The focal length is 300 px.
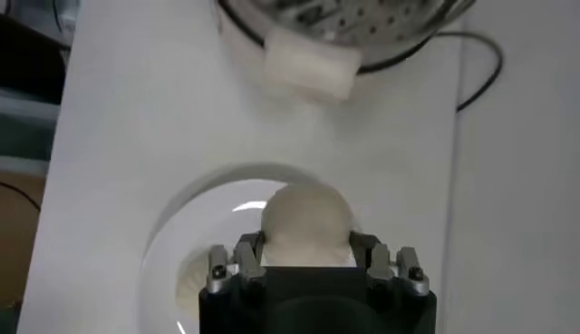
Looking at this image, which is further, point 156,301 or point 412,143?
point 412,143

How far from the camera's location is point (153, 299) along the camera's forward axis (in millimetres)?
413

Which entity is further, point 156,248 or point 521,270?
point 156,248

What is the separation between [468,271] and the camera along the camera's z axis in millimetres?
428

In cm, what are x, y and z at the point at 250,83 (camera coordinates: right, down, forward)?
(-6.6, -13.2, 46.1)

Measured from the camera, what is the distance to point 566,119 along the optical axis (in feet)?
1.070

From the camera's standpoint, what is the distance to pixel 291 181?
18.20 inches

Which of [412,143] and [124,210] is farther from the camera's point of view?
[412,143]

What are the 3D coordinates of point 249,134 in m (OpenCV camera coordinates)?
(-0.067, -0.051, 0.456)

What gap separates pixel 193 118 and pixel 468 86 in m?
0.439

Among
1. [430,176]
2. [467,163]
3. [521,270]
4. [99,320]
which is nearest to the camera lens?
[521,270]

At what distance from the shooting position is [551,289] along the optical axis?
31.7 cm

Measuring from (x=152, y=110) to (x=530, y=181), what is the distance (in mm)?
510

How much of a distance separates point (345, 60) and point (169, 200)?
31.6 centimetres

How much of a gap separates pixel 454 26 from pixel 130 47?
0.539m

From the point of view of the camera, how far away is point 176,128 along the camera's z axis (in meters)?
0.439

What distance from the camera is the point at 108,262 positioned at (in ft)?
1.354

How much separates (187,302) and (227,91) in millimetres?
316

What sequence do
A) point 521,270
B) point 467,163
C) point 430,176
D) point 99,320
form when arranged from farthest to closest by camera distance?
point 430,176, point 467,163, point 99,320, point 521,270

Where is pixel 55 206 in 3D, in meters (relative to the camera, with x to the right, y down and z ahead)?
(-0.329, 0.053, 0.406)

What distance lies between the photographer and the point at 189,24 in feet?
1.479

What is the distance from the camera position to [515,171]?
37.7cm

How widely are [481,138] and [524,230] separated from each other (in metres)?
0.146
